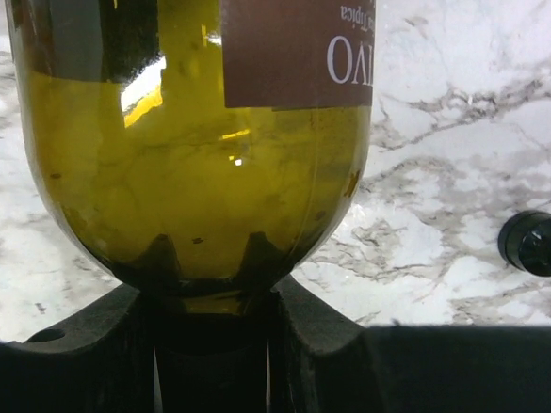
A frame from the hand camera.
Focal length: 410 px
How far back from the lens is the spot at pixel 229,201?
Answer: about 79 millimeters
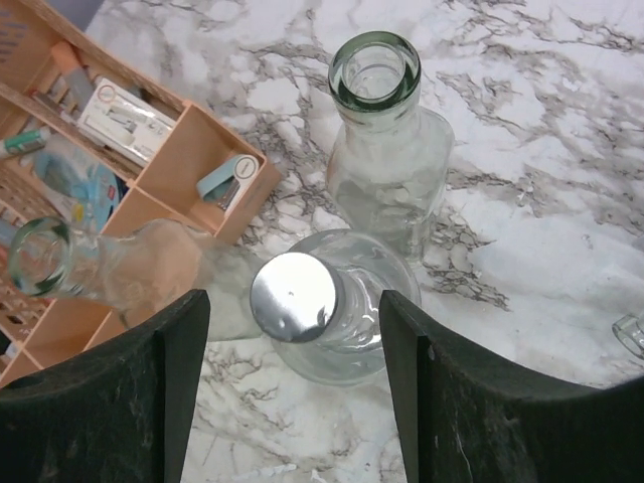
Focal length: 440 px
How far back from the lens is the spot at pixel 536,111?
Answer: about 380 millimeters
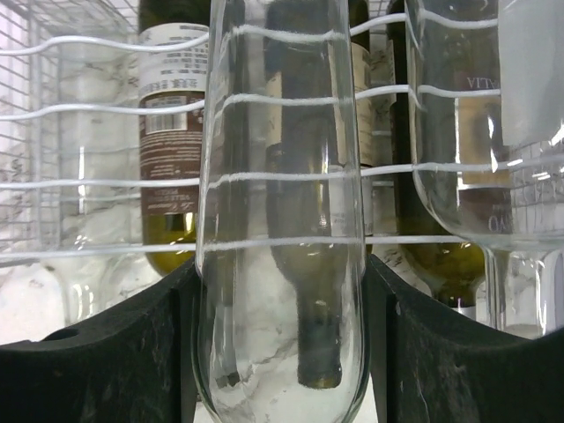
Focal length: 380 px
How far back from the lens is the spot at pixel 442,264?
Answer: about 250 millimeters
